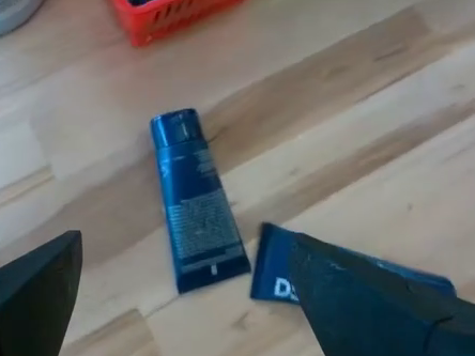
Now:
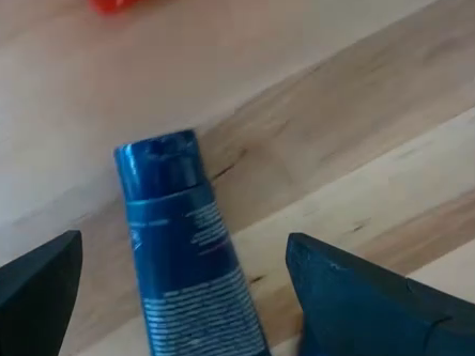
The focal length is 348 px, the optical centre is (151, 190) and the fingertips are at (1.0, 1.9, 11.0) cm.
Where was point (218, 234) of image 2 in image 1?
[211, 167]
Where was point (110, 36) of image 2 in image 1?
[141, 61]
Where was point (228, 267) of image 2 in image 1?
[217, 186]
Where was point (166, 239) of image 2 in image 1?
[182, 168]
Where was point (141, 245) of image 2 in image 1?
[166, 173]
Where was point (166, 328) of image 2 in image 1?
[181, 224]
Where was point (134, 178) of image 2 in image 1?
[162, 134]
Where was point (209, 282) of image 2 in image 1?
[206, 194]
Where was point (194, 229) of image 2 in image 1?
[197, 162]
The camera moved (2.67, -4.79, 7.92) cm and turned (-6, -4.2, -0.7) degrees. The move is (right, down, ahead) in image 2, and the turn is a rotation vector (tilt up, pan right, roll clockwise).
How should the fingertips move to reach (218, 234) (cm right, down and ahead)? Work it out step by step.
Same point in image 1: (211, 167)
Lens distortion: small
Without the rotation = (211, 167) rotated by (6, 4.2, 0.7) degrees = (239, 130)
Shift in y = 130 − 234 = -104 px
Pixels from centre = 130 − 190 = -60 px
Depth = (focal length × move down − pixels from centre × move ahead) ÷ shift = (348 × (-4.79) − (-60) × 7.92) ÷ (-104) = (-1666.92 − (-475.2)) ÷ (-104) = -1191.72 ÷ (-104) = 11.5 cm
Right of the camera = (x − centre x) × depth ÷ focal length = (218 − 151) × 11.5 ÷ 348 = 2.2 cm
Down from the camera = (y − centre y) × depth ÷ focal length = (234 − 190) × 11.5 ÷ 348 = 1.5 cm
Offset = (right, down, depth) − fingertips = (2.2, 1.5, 11.5) − (1.0, 1.9, 11.0) = (1.2, -0.4, 0.5) cm
Between the fingers? maybe
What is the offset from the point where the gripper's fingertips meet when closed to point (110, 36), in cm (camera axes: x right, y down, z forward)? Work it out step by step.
Same point in image 1: (141, 61)
Lens distortion: small
Without the rotation = (141, 61) rotated by (6, 4.2, 0.7) degrees = (169, 18)
Shift in x = 169 − 110 = 59 px
Pixels from centre = 169 − 151 = 18 px
Depth = (focal length × move right − pixels from centre × move ahead) ÷ shift = (348 × 2.67 − 18 × 7.92) ÷ 59 = (929.16 − 142.56) ÷ 59 = 786.6 ÷ 59 = 13.3 cm
Right of the camera = (x − centre x) × depth ÷ focal length = (110 − 151) × 13.3 ÷ 348 = -1.6 cm
Down from the camera = (y − centre y) × depth ÷ focal length = (36 − 190) × 13.3 ÷ 348 = -5.9 cm
Offset = (right, down, depth) − fingertips = (-1.6, -5.9, 13.3) − (1.0, 1.9, 11.0) = (-2.6, -7.8, 2.3) cm
Between the fingers? no
